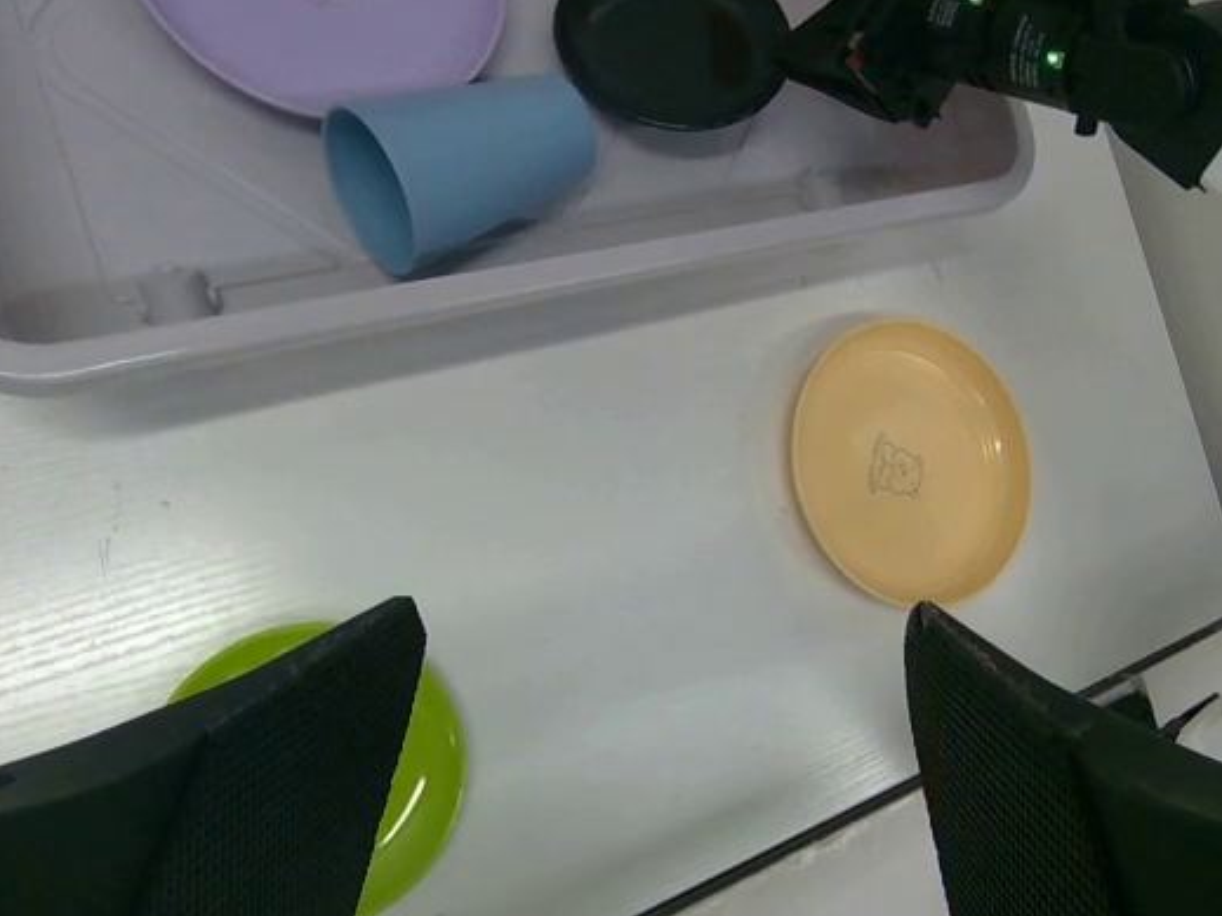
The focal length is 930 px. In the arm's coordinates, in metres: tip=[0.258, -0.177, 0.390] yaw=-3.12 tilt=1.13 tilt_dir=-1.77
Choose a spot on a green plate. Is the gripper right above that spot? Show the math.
Green plate: pixel (424, 797)
Going straight down, the gripper lands at: (373, 667)
Offset right in the image ≈ 0.030 m
Offset up in the image ≈ -0.067 m
Image right, in the arm's axes = (cos(yaw), sin(yaw)) = (cos(-3.12), sin(-3.12)) = (-1.000, -0.022)
Image up, in the arm's axes = (-sin(yaw), cos(yaw)) = (0.022, -1.000)
Move = offset right · image right + offset up · image up = 0.030 · (-1.000, -0.022) + (-0.067) · (0.022, -1.000) = (-0.031, 0.066) m
New position = tip + move = (0.258, -0.177) + (-0.031, 0.066) = (0.227, -0.111) m
Distance to move = √((-0.031)² + 0.066²) = 0.073 m
Lined up (within 0.02 m)? 0.073 ≥ 0.02, so no
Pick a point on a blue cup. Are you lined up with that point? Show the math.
Blue cup: pixel (441, 166)
Going straight down, the gripper lands at: (373, 667)
Offset right in the image ≈ 0.003 m
Offset up in the image ≈ 0.243 m
Image right, in the arm's axes = (cos(yaw), sin(yaw)) = (cos(-3.12), sin(-3.12)) = (-1.000, -0.022)
Image up, in the arm's axes = (-sin(yaw), cos(yaw)) = (0.022, -1.000)
Move = offset right · image right + offset up · image up = 0.003 · (-1.000, -0.022) + 0.243 · (0.022, -1.000) = (0.002, -0.243) m
New position = tip + move = (0.258, -0.177) + (0.002, -0.243) = (0.260, -0.420) m
Distance to move = √(0.002² + (-0.243)²) = 0.243 m
Lined up (within 0.02 m)? 0.243 ≥ 0.02, so no
